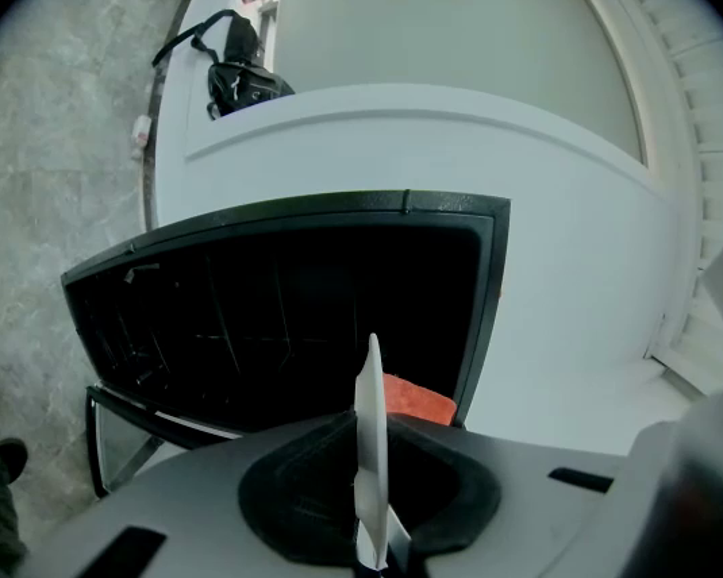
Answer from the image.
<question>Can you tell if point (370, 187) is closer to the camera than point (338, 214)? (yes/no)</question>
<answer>No.</answer>
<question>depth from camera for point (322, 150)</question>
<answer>Roughly 0.511 meters.</answer>
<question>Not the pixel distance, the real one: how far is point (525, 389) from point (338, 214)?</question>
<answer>Roughly 0.774 meters.</answer>
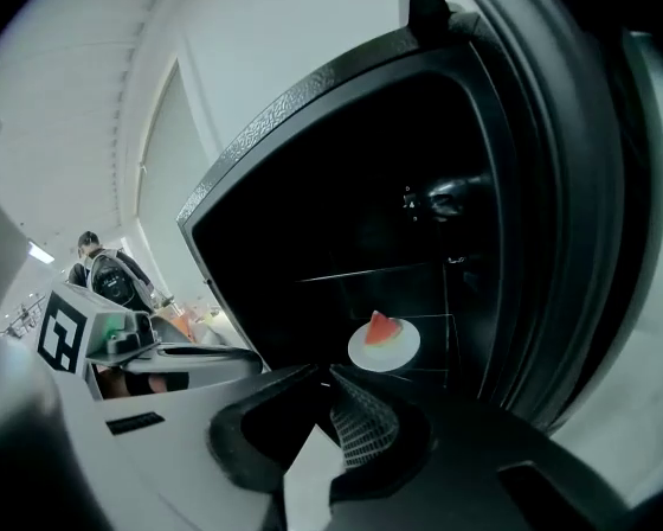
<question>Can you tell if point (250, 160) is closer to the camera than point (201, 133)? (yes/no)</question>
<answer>Yes.</answer>
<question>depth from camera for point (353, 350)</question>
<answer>Roughly 0.359 meters.</answer>
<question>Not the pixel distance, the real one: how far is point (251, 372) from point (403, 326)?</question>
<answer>Roughly 0.333 meters.</answer>
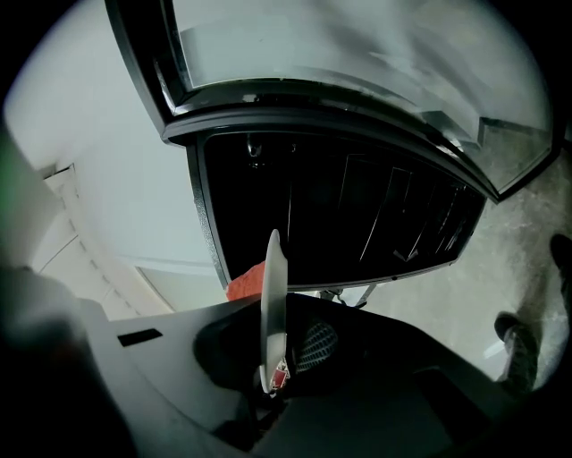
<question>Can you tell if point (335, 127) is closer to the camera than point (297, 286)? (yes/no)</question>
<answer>Yes.</answer>
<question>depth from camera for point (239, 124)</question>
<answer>Roughly 0.120 meters.</answer>
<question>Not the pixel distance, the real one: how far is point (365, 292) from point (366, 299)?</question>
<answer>Roughly 0.197 meters.</answer>
